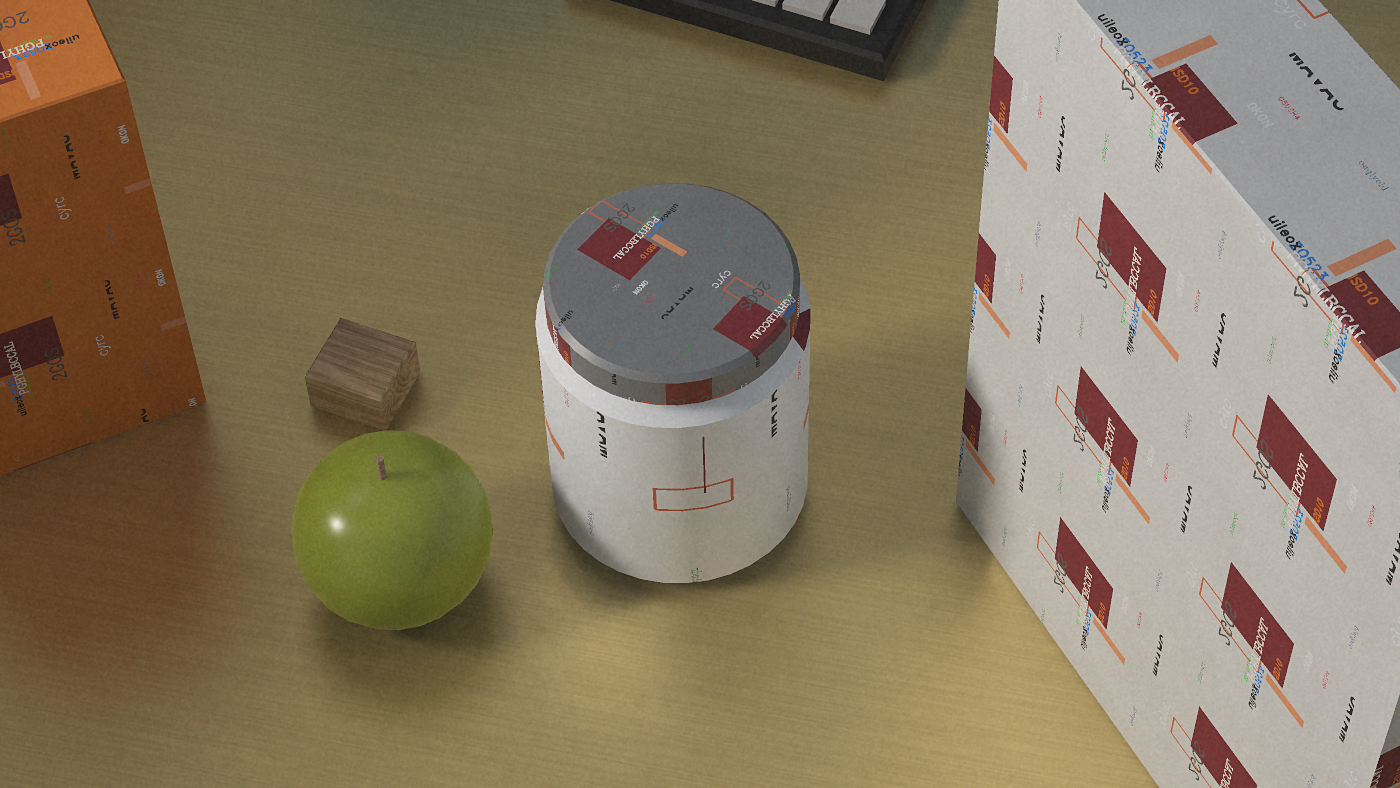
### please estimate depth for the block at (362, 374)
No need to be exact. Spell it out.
One hundred three centimetres.

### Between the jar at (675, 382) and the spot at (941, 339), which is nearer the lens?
The jar at (675, 382).

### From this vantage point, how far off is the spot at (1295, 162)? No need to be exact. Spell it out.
Seventy-four centimetres.

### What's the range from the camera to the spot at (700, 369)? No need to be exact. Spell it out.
Ninety-one centimetres.

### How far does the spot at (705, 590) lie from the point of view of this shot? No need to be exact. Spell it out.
Ninety-nine centimetres.

